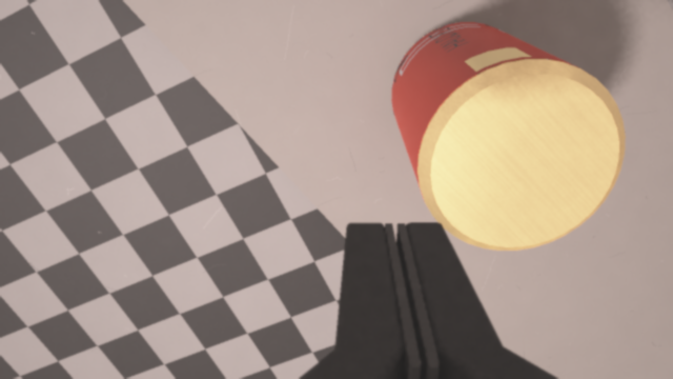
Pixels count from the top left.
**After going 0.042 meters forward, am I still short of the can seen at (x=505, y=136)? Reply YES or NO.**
YES

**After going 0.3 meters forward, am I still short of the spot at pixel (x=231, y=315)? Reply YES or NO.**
NO

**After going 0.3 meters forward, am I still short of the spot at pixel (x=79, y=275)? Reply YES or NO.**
NO

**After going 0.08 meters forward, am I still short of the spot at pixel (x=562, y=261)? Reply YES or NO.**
YES

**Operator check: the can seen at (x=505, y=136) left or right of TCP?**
Right

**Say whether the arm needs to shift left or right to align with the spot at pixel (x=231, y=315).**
Left

